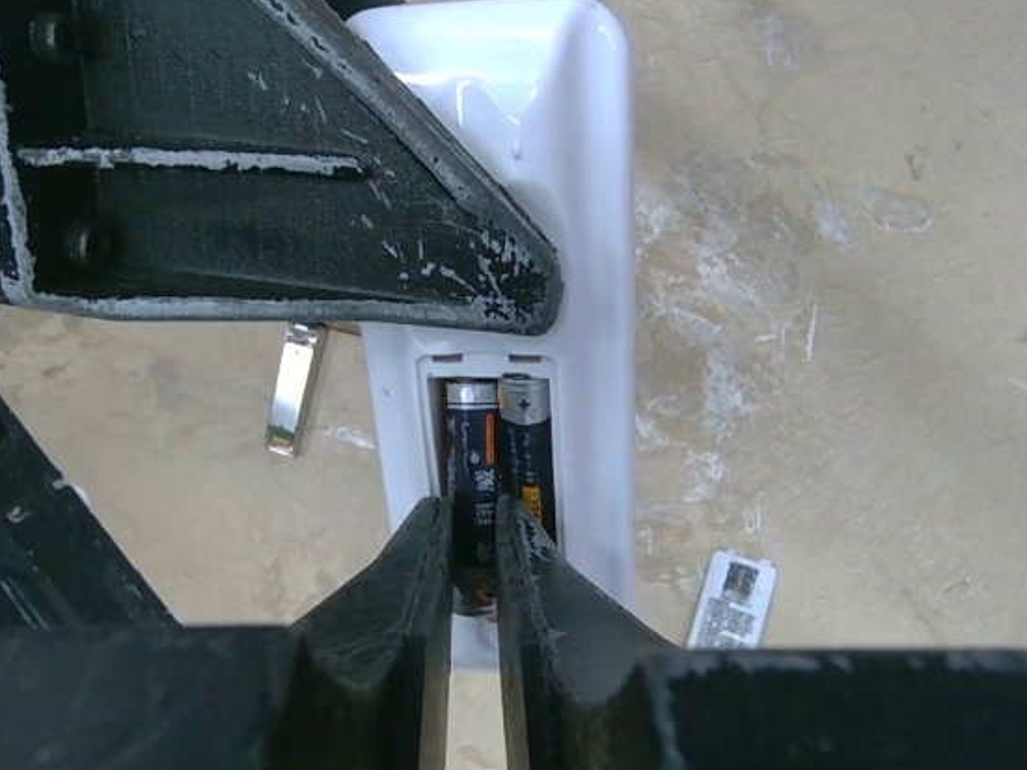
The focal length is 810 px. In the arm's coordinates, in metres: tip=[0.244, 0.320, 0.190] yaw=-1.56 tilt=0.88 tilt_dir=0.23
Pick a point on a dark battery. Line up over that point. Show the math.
Dark battery: pixel (468, 396)
Where the gripper would land: (591, 459)
Gap right in the picture ≈ 0.001 m
Gap up in the picture ≈ 0.022 m
Picture right, in the arm's axes = (cos(yaw), sin(yaw)) = (cos(-1.56), sin(-1.56)) = (0.011, -1.000)
Picture up, in the arm's axes = (-sin(yaw), cos(yaw)) = (1.000, 0.011)
Move = gap right × picture right + gap up × picture up = 0.001 × (0.011, -1.000) + 0.022 × (1.000, 0.011) = (0.022, -0.001) m
Goal = tip + move = (0.244, 0.320) + (0.022, -0.001) = (0.266, 0.319) m
Distance to move = √(0.022² + (-0.001)²) = 0.022 m
Lined up before the move (within 0.02 m)? 0.022 ≥ 0.02, so no
